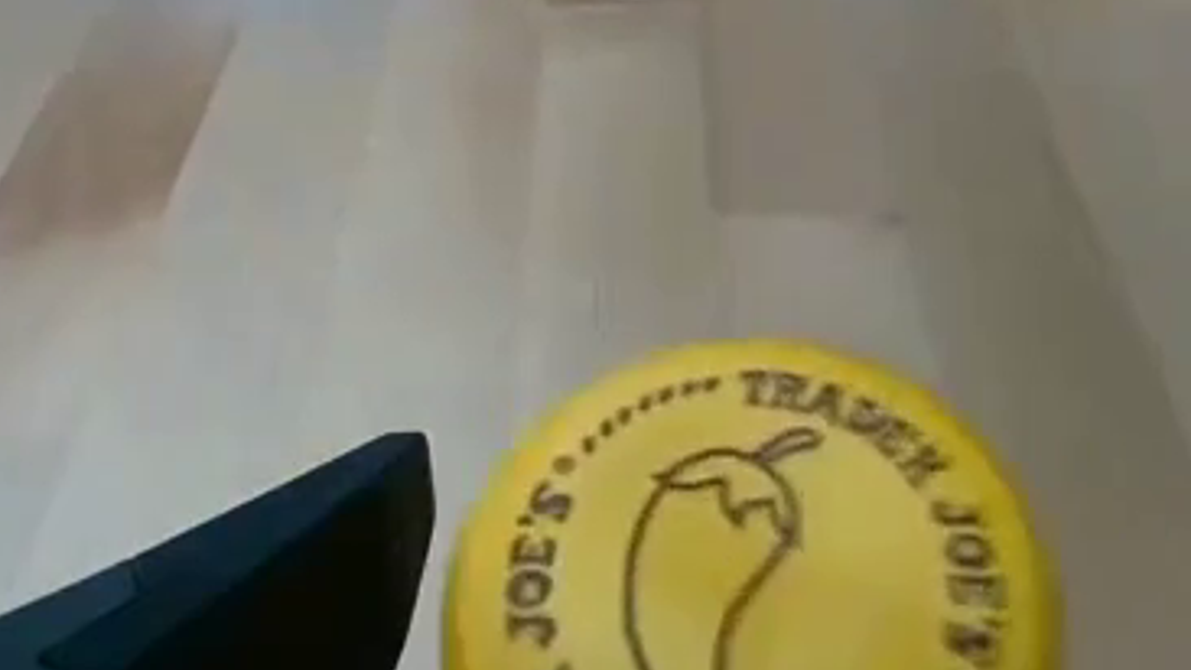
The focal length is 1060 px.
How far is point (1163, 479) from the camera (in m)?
0.212
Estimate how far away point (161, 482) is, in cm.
21.3
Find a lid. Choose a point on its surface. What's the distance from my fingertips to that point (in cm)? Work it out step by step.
Where the fingertips would meet: pixel (803, 487), depth: about 11.0 cm
Lid: pixel (750, 606), depth: about 7.6 cm
Forward = object depth - fingertip depth = 7.6 - 11.0 = -3.4 cm
Right of the fingertips: about -0.7 cm
Down from the fingertips: about 0.3 cm
Distance = sqrt(forward^2 + right^2 + down^2) = sqrt((-3.4)^2 + (-0.7)^2 + 0.3^2) = 3.5 cm
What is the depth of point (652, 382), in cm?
9.2
